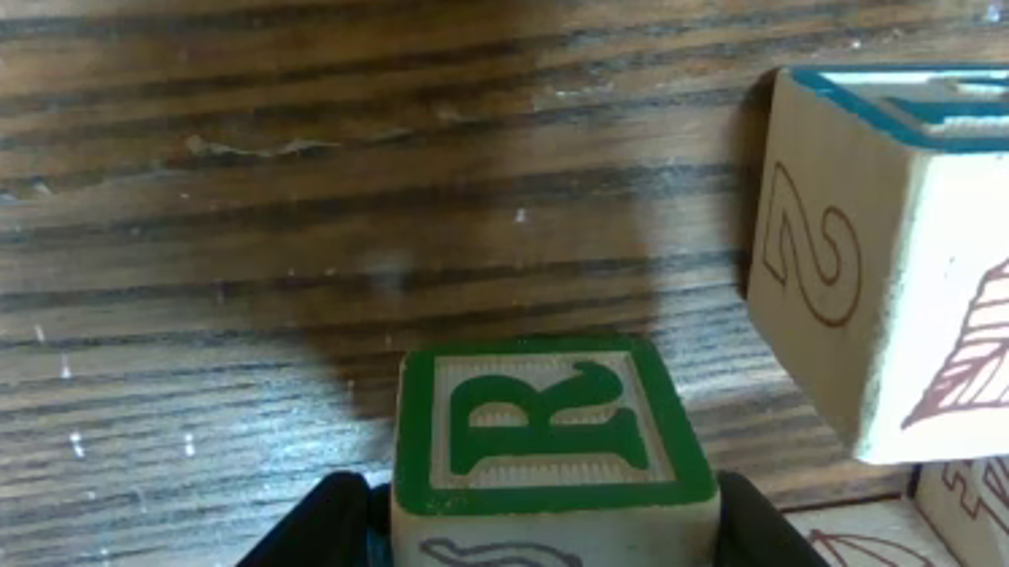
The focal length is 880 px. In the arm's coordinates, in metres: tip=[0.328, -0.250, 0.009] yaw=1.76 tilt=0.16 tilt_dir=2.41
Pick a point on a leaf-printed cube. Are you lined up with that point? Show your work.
Leaf-printed cube: at (988, 206)
Going straight down, the gripper lands at: (505, 523)
Error right in the image ≈ 0.037 m
Error up in the image ≈ 0.041 m
Image right, in the arm's axes = (cos(yaw), sin(yaw)) = (cos(1.76), sin(1.76)) = (-0.188, 0.982)
Image up, in the arm's axes = (-sin(yaw), cos(yaw)) = (-0.982, -0.188)
Move = error right · image right + error up · image up = 0.037 · (-0.188, 0.982) + 0.041 · (-0.982, -0.188) = (-0.047, 0.029) m
Target = tip + move = (0.328, -0.250) + (-0.047, 0.029) = (0.281, -0.221) m
Distance to move = √((-0.047)² + 0.029²) = 0.055 m
Lined up (within 0.02 m)? 0.055 ≥ 0.02, so no
